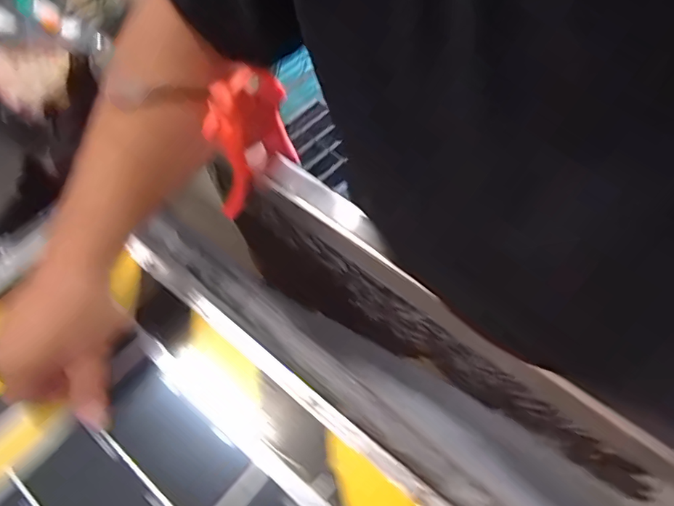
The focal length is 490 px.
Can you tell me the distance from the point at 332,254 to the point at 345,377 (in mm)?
116

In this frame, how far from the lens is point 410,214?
0.344m

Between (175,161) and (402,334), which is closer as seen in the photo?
(175,161)

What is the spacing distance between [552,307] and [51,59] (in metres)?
0.476

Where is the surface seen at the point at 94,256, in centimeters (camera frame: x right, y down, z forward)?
(-16.5, 0.2, 33.6)

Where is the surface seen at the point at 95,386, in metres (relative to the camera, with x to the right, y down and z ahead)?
(-0.172, 0.095, 0.351)

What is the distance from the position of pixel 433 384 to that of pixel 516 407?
161 mm

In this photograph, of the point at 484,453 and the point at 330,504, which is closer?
the point at 330,504

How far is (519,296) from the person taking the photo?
321 mm

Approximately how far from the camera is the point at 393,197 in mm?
342

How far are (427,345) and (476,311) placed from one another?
0.148 m

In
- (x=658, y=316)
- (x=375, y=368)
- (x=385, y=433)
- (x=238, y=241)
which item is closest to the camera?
(x=658, y=316)

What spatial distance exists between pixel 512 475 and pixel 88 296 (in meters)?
0.443

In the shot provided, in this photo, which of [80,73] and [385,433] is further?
[80,73]

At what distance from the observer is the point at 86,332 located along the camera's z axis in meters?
0.342

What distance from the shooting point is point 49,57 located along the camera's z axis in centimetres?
45.5

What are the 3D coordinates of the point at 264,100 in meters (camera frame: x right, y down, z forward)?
(-0.054, -0.112, 0.362)

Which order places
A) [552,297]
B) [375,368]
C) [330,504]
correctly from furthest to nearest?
[375,368] > [330,504] > [552,297]

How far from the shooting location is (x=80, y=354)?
34.2 cm

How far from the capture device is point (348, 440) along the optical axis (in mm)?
365

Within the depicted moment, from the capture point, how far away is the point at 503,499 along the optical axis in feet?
1.653

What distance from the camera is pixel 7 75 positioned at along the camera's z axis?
1.412ft

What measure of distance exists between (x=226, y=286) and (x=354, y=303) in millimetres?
138
